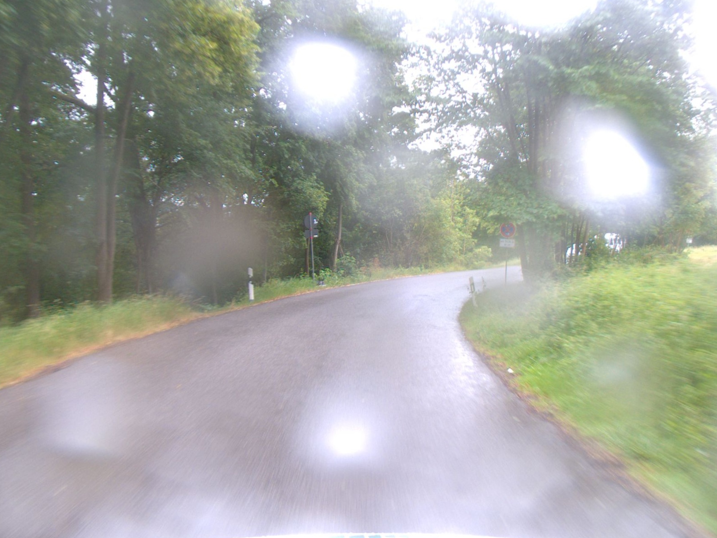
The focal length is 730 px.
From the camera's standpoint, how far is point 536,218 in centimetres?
1677

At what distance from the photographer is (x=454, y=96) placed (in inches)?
741

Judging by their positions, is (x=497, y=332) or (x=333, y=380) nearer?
(x=333, y=380)

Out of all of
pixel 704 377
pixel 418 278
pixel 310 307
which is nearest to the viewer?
pixel 704 377

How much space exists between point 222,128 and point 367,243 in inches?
1101

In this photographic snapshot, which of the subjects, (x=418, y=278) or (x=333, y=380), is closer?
(x=333, y=380)

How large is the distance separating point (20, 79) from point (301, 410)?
14.9 meters

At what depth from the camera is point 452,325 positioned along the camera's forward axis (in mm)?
17342

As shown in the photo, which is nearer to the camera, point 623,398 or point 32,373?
point 623,398

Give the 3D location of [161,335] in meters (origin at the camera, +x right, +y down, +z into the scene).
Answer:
(-3.64, 1.17, 13.41)

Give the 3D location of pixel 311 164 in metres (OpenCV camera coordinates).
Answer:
(-2.35, -4.92, 35.88)

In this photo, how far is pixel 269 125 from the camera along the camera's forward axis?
3178cm

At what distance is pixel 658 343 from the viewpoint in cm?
785

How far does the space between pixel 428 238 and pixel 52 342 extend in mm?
46828

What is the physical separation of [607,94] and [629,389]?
10584mm

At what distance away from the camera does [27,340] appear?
10014mm

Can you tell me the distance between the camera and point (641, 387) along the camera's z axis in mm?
7821

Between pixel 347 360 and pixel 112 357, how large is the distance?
133 inches

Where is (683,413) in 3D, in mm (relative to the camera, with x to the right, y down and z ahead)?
(2804, 1185, 6350)

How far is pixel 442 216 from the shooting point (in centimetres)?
5621

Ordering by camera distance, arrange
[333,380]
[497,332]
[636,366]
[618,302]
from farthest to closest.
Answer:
1. [497,332]
2. [618,302]
3. [333,380]
4. [636,366]

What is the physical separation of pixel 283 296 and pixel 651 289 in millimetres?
15274

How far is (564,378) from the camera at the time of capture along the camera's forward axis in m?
9.09
